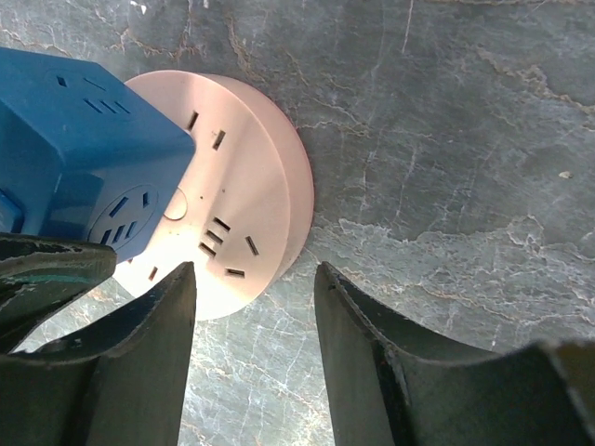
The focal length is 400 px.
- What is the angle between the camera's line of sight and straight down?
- 23°
